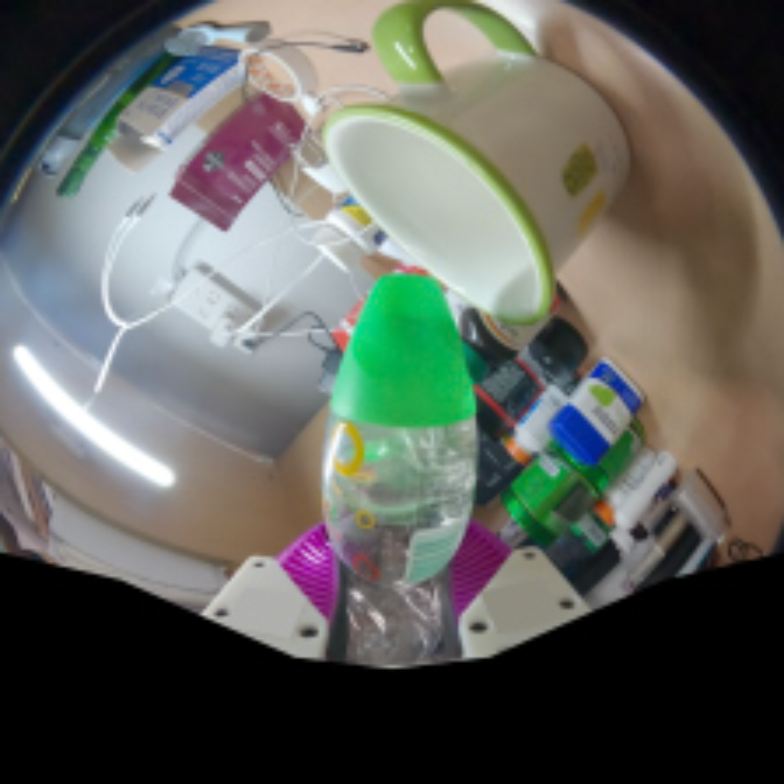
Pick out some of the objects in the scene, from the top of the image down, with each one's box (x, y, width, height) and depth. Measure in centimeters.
white cable: [172, 217, 38, 63], 38.3 cm
white power strip: [175, 266, 87, 80], 46.0 cm
black bottle cap: [528, 315, 60, 73], 25.4 cm
white tube: [606, 448, 48, 63], 25.5 cm

